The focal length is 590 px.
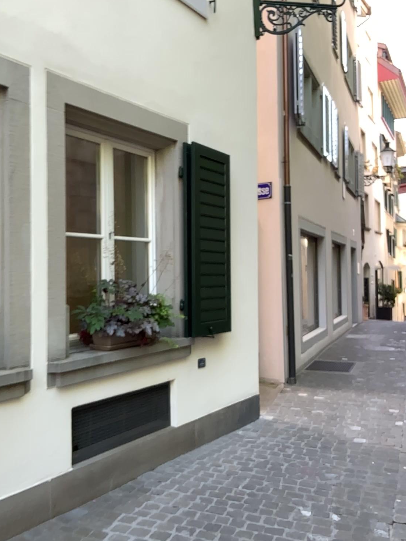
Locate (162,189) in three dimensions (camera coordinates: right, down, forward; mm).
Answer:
(-314, -629, 4589)

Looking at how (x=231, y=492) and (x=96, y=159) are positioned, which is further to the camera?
(x=96, y=159)

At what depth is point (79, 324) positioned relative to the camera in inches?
150

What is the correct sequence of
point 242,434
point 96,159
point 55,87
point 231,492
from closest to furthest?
1. point 55,87
2. point 231,492
3. point 96,159
4. point 242,434

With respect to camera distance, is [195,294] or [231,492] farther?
[195,294]

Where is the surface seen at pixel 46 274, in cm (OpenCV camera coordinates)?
(-91, 2, 346)

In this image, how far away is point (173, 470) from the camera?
13.6 feet

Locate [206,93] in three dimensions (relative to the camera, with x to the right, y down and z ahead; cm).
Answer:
(3, -149, 497)

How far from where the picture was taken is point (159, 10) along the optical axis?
440 centimetres

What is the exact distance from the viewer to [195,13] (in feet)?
15.8

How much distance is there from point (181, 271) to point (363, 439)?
6.87 feet

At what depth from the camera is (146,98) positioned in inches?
166

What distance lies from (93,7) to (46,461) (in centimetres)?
279

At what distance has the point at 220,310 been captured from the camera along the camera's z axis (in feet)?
16.0

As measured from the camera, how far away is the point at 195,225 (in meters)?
4.61

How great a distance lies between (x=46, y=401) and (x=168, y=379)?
124 centimetres

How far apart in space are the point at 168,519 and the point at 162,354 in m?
1.17

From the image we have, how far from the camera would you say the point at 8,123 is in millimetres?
3237

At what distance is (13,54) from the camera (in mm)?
3196

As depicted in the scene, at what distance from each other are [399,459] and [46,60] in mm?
3736

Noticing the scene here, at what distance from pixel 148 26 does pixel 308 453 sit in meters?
3.41

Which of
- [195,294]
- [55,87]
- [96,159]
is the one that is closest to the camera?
[55,87]
